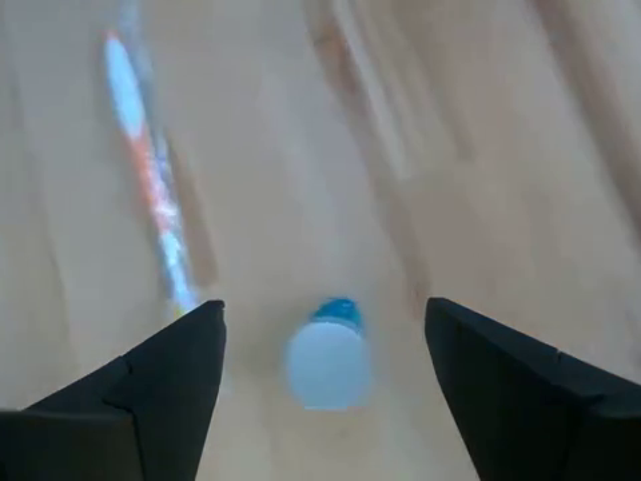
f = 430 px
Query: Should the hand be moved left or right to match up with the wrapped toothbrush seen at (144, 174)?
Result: left
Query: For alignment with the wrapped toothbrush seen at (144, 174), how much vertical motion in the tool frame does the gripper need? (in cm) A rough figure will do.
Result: 1 up
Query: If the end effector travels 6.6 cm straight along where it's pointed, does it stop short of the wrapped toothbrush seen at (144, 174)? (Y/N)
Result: Y
